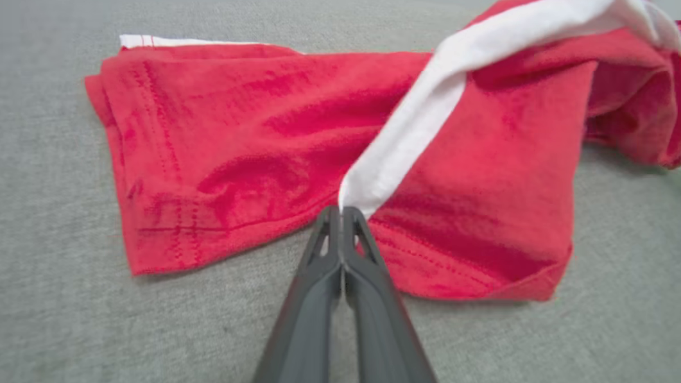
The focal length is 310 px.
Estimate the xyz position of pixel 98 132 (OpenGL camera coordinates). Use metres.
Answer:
(-0.104, 0.025, -0.136)

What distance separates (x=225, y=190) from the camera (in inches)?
4.32

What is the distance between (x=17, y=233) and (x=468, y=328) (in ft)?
0.515

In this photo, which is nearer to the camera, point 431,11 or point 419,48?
point 419,48

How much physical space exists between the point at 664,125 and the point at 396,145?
0.499 ft

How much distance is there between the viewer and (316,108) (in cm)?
13.1

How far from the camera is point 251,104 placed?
133 mm

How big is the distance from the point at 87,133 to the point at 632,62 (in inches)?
9.17

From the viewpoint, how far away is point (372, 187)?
0.111 metres

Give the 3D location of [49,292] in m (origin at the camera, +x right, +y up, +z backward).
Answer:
(-0.087, -0.030, -0.093)

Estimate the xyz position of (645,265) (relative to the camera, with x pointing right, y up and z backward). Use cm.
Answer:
(14.6, -3.6, -14.0)

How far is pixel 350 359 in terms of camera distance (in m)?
0.096

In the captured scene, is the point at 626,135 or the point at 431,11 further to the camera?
the point at 431,11

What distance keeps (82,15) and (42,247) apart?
0.194m

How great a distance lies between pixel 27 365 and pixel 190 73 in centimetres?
11.2

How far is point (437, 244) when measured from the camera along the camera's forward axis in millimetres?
117

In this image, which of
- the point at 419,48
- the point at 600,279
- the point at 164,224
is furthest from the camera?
the point at 419,48

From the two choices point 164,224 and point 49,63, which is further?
point 49,63

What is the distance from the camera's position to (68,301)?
93 millimetres

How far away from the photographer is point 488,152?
0.383 ft

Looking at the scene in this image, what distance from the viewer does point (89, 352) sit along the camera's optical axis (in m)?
0.086

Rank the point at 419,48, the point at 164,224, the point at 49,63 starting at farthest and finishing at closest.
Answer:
the point at 419,48 → the point at 49,63 → the point at 164,224

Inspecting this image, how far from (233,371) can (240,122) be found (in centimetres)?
8.8
